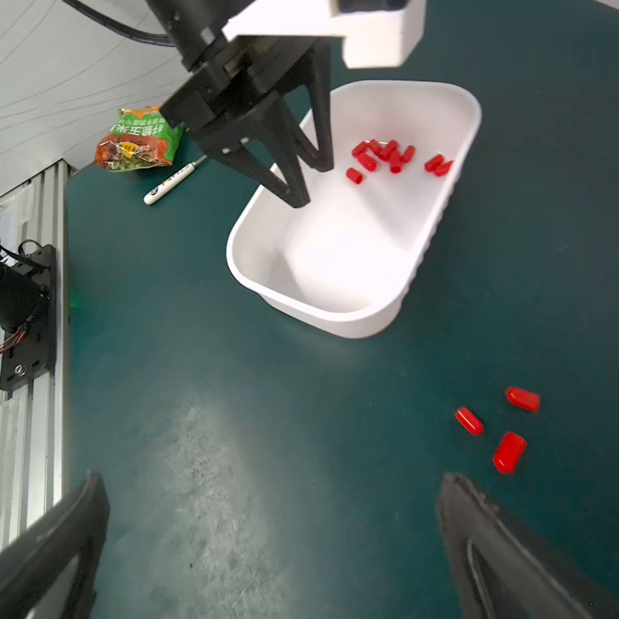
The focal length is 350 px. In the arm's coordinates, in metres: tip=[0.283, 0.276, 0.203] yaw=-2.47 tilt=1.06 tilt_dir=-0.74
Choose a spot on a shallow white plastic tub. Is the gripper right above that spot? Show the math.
Shallow white plastic tub: at (329, 259)
Going straight down, the gripper lands at: (341, 529)
Offset right in the image ≈ 0.013 m, after correcting for the viewing angle (in raw pixels, the point is left of the landing spot)
Offset up in the image ≈ 0.226 m
Image right, in the arm's axes = (cos(yaw), sin(yaw)) = (cos(-2.47), sin(-2.47)) = (-0.783, -0.622)
Image up, in the arm's axes = (-sin(yaw), cos(yaw)) = (0.622, -0.783)
Move = offset right · image right + offset up · image up = 0.013 · (-0.783, -0.622) + 0.226 · (0.622, -0.783) = (0.130, -0.185) m
New position = tip + move = (0.283, 0.276) + (0.130, -0.185) = (0.413, 0.091) m
Length of the move = √(0.130² + (-0.185)²) = 0.226 m
Lined up (within 0.02 m)? 0.226 ≥ 0.02, so no
